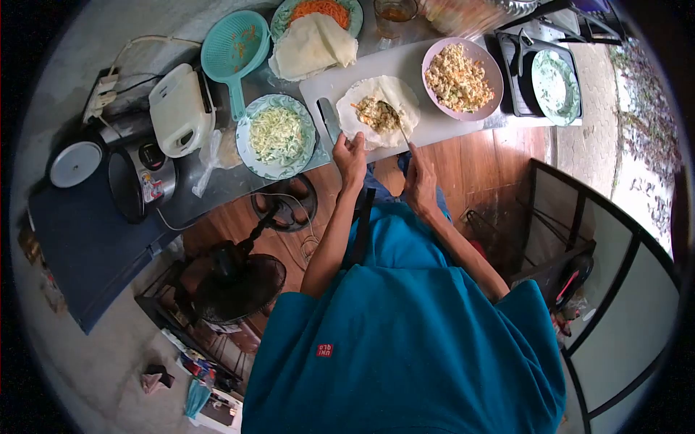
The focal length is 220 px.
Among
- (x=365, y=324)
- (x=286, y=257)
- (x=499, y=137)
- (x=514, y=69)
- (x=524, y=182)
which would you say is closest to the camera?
(x=365, y=324)

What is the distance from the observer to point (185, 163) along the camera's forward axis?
0.553 metres

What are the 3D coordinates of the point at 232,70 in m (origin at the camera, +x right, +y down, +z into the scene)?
(-0.292, -0.376, 0.402)

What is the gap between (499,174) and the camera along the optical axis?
1.204 m

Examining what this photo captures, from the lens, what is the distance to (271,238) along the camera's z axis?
1.686m

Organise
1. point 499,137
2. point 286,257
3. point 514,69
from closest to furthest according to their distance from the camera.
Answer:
point 514,69 < point 499,137 < point 286,257

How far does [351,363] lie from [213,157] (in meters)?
0.496

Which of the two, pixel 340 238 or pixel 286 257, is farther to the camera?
pixel 286 257

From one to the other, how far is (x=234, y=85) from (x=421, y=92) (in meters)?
0.422

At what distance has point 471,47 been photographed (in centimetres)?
32.3

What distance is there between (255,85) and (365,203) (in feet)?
1.542

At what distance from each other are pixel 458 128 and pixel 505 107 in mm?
157

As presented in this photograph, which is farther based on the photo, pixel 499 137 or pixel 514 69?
pixel 499 137

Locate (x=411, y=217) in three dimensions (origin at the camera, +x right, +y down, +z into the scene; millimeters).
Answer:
(136, -6, 477)

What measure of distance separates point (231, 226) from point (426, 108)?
169.4cm

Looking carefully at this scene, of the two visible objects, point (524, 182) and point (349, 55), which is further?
point (524, 182)

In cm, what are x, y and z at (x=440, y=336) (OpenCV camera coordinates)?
(10.5, 13.4, 21.5)

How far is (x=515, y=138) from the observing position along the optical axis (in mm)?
1054

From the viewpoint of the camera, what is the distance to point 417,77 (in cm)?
41.4

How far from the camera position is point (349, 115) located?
0.463 m

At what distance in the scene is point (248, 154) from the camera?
1.711 ft

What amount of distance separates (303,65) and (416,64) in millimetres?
254

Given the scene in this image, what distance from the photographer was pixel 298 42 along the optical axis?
365 millimetres
